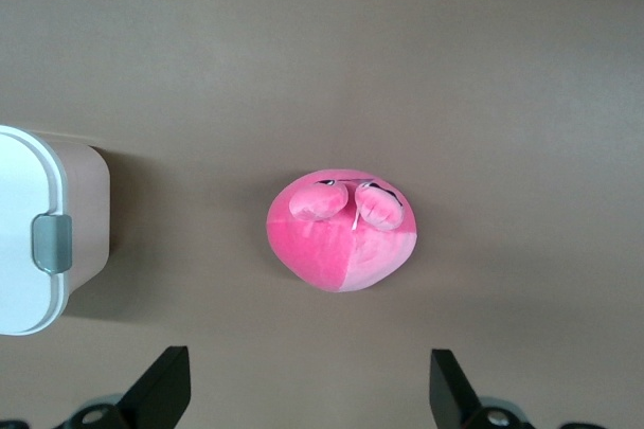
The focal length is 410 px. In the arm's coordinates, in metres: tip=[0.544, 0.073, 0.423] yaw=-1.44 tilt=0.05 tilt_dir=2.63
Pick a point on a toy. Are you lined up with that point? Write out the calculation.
Toy: pixel (341, 230)
Spot straight below the gripper: (336, 225)
Error right in the picture ≈ 0.005 m
Error up in the picture ≈ -0.006 m
Picture right, in the arm's axes = (cos(yaw), sin(yaw)) = (cos(-1.44), sin(-1.44)) = (0.130, -0.991)
Picture up, in the arm's axes = (-sin(yaw), cos(yaw)) = (0.991, 0.130)
Move = error right × picture right + error up × picture up = 0.005 × (0.130, -0.991) + (-0.006) × (0.991, 0.130) = (-0.005, -0.006) m
Goal = tip + move = (0.544, 0.073) + (-0.005, -0.006) = (0.539, 0.067) m
Distance to move = √((-0.005)² + (-0.006)²) = 0.008 m
Lined up (within 0.02 m)? 0.008 < 0.02, so yes
